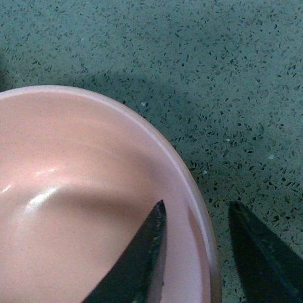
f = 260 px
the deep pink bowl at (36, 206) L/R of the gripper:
left
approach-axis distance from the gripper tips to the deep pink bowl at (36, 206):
1.2 inches
